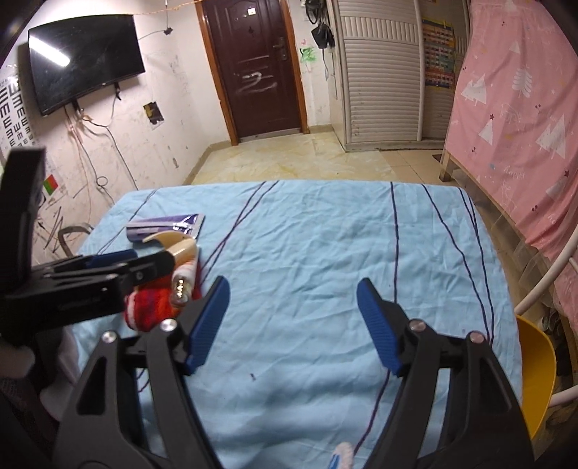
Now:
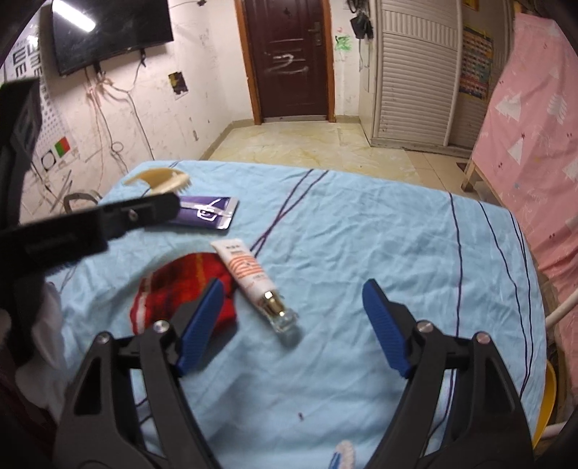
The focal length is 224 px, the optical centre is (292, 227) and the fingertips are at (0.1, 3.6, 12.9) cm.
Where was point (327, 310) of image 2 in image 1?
[272, 291]
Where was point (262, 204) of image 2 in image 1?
[222, 216]
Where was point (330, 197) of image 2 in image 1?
[278, 202]
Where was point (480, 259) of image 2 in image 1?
[420, 235]
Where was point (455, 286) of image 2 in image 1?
[391, 261]
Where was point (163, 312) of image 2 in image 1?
[151, 314]
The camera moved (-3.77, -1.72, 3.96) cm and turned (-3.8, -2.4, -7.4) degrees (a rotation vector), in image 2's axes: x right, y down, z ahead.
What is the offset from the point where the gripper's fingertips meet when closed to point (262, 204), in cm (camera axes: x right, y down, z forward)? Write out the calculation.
Match in image 1: (222, 216)
Lens distortion: too large to triangulate
Depth by eye ≈ 21.5 cm
Right of the camera ≈ -3.0 cm
Down from the camera ≈ -2.3 cm
From the fingertips = (right, down, depth) - fingertips = (-3.0, -2.3, 21.5) - (0.1, 3.6, 12.9) = (-3.1, -5.9, 8.6) cm
Would the fingertips close on that exact spot? no
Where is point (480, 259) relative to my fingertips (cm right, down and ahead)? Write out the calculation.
Match in image 1: (420, 235)
Lens distortion: too large to triangulate
Depth by eye ≈ 14.3 cm
Right of the camera ≈ 16.5 cm
Down from the camera ≈ 2.8 cm
From the fingertips = (right, down, depth) - fingertips = (16.5, 2.8, 14.3) - (0.1, 3.6, 12.9) = (16.4, -0.8, 1.4) cm
Would the fingertips close on that exact spot? no
